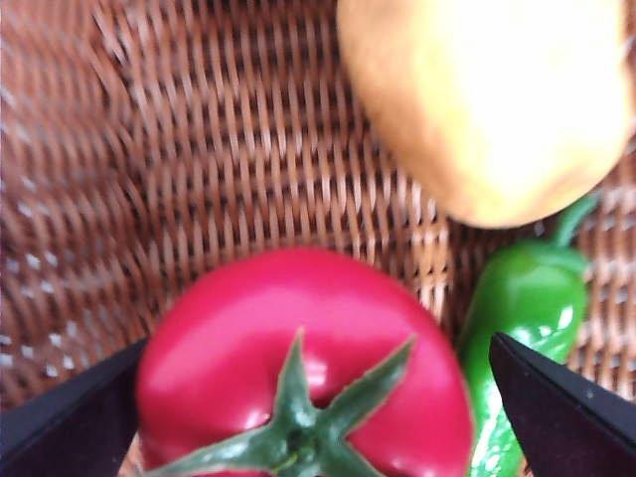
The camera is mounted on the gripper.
**Question:** In 3D, how far are the fingertips from the orange-yellow fruit (centimeters)? Tell me briefly.
**Answer:** 7.4 cm away.

**Question:** From the tips of the fingers, how far forward along the approach axis is the green pepper (centimeters)? Tell me briefly.
**Answer:** Around 1.2 cm forward.

**Question:** what sideways move puts the gripper in line with the round glossy red tomato (centimeters)? Tell me briefly.
**Answer:** It comes to 0.7 cm to the left.

